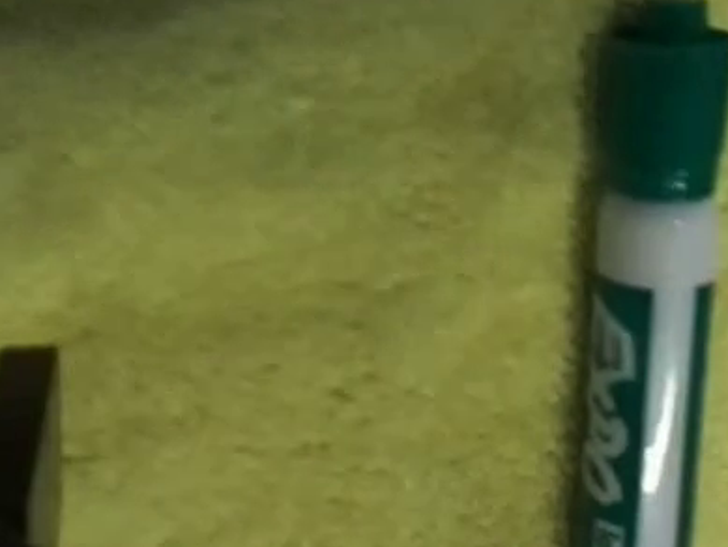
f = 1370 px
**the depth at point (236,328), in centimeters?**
20.3 cm

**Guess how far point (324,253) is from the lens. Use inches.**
8.0 in

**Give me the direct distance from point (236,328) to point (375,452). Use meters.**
0.033 m

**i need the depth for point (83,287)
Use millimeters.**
191 mm

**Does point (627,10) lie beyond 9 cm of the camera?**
yes

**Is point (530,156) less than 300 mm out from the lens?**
yes

